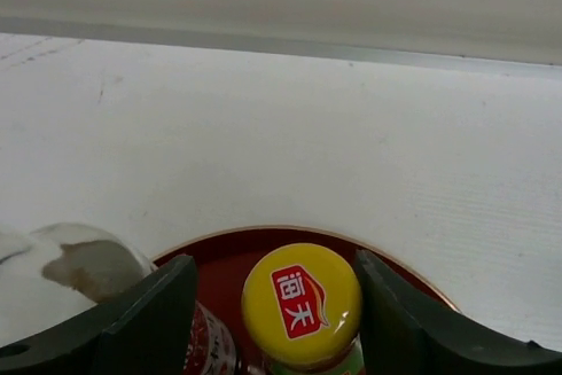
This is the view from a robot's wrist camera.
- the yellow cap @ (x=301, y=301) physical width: 1.3 in
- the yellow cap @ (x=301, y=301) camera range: 4.7 in
